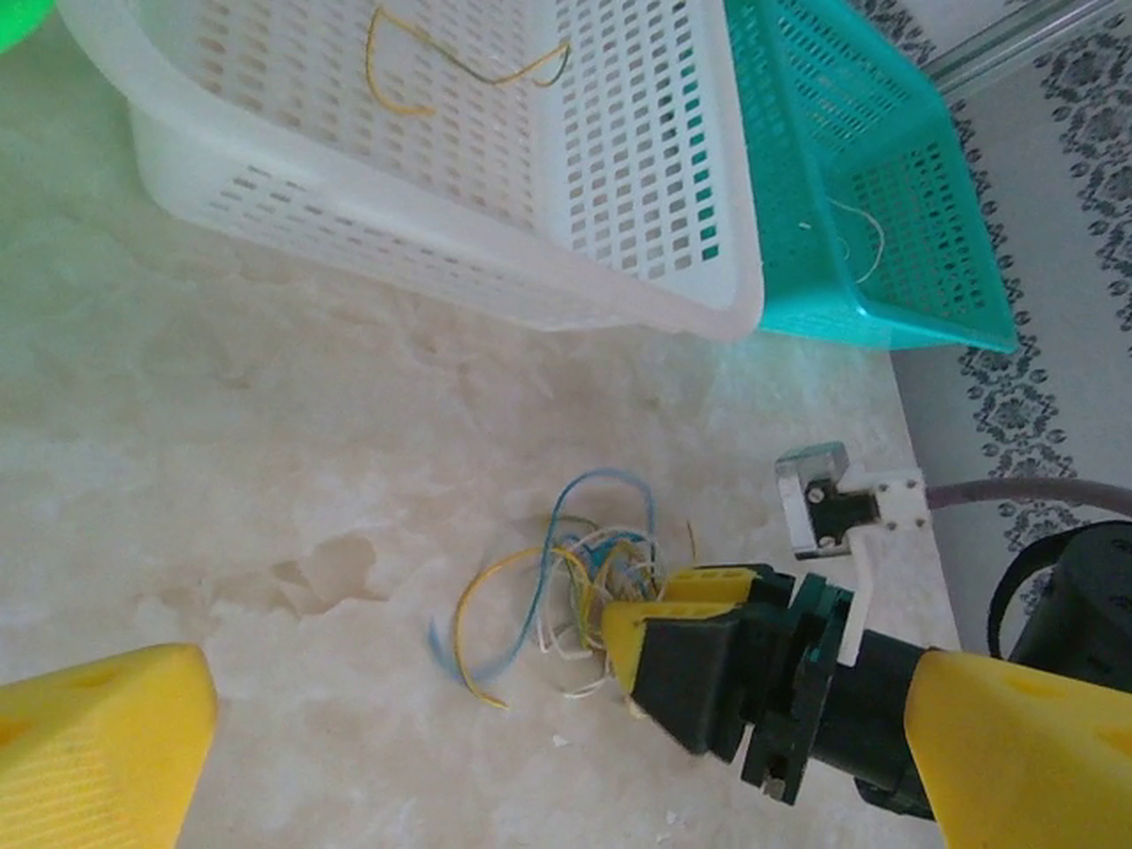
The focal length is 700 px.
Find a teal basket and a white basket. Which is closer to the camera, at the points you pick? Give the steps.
Teal basket: at (858, 160), depth ≈ 67.7 cm
White basket: at (584, 202), depth ≈ 36.7 cm
Compare the depths: 36.7 < 67.7
Closer: white basket
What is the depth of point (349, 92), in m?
0.306
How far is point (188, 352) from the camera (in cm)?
24.1
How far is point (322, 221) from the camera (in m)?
0.225
